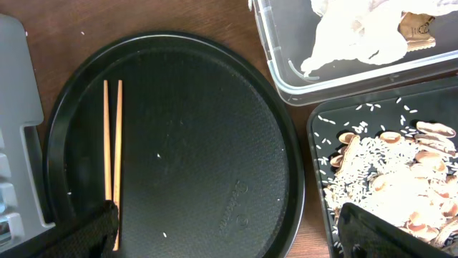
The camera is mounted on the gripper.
Lining my fingers up with the shallow black tray at (x=213, y=186) takes a sideways move of 0.018 meters left.
For the fingertips to be even with the shallow black tray at (x=213, y=186), the arm must advance 0.164 meters.
